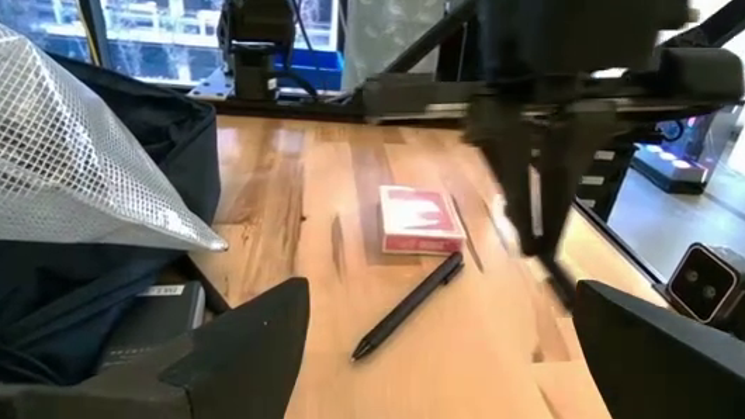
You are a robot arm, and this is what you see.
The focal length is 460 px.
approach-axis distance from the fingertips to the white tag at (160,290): 5.5 inches
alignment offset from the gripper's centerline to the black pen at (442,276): right by 0.8 inches; down by 3.7 inches
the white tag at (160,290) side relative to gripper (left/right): left
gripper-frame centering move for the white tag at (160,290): left by 5.9 inches; down by 2.8 inches
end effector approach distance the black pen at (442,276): 8.2 inches
